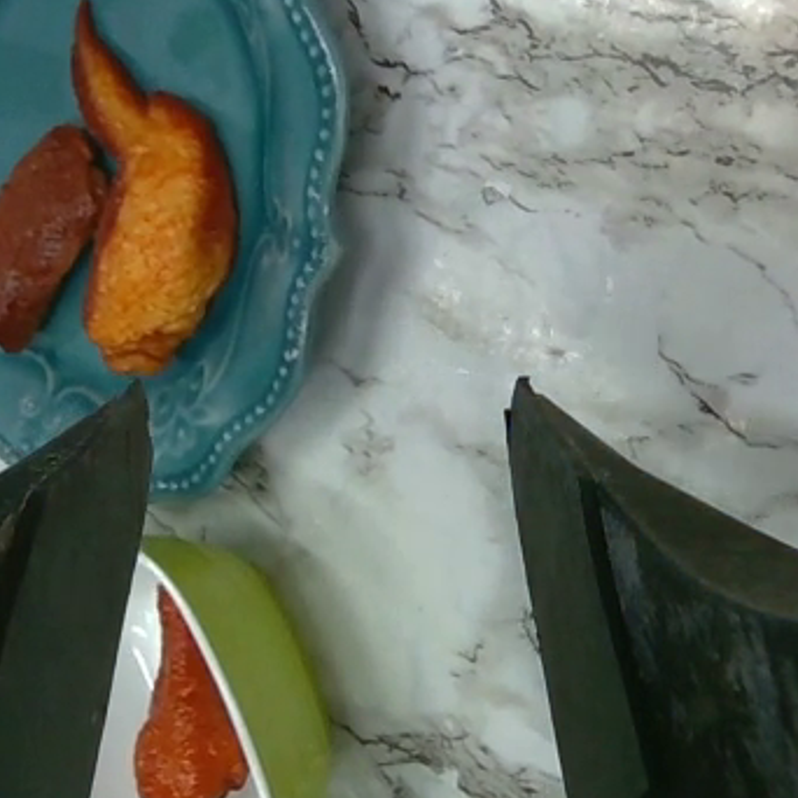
### If the chicken near column 190, row 759 and the food near column 36, row 229 swapped places, would the chicken near column 190, row 759 end up farther left in the picture?
A: yes
B: no
A

### Is the food near column 36, row 229 neither left of the centre nor in the exact middle of the photo?
A: yes
B: no
B

### Turn the image a quarter turn anticlockwise: which of the food near column 36, row 229 or the chicken near column 190, row 759 is then nearer the right-hand edge?
A: the chicken
B: the food
A

